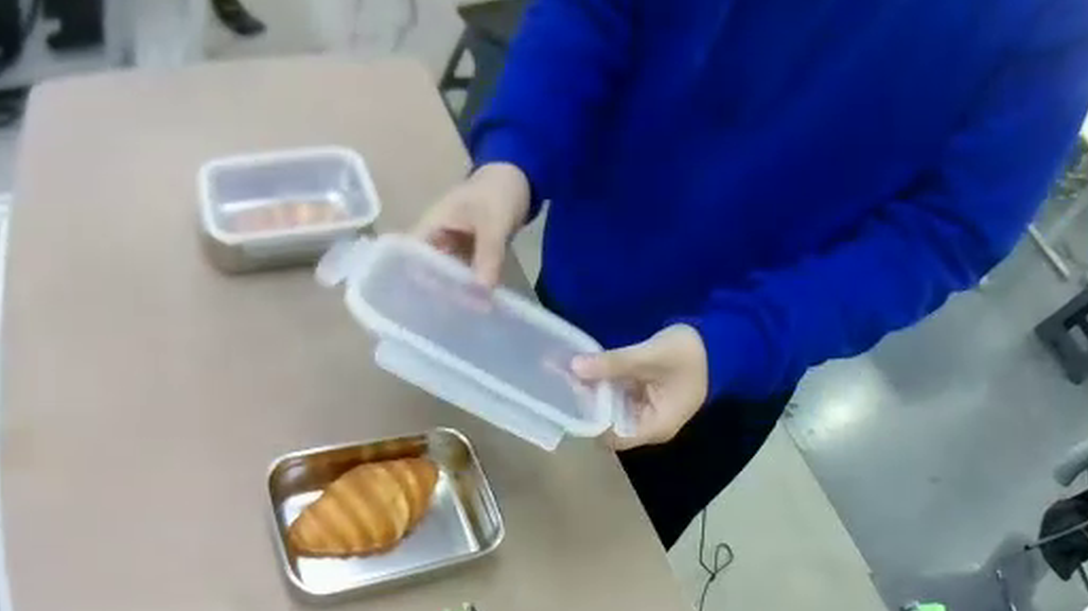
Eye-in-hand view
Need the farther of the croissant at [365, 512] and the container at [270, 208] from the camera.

The container is deeper.

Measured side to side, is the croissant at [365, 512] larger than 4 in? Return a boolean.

False

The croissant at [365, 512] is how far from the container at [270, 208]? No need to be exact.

That's roughly 0.38 m.

